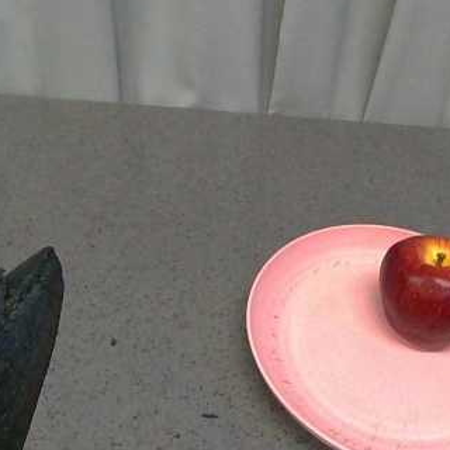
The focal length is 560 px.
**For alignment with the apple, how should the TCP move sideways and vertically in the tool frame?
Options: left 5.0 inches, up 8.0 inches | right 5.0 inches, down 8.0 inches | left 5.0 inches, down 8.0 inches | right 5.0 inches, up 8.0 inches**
right 5.0 inches, down 8.0 inches

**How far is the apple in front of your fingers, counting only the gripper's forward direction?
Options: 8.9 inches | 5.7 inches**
8.9 inches

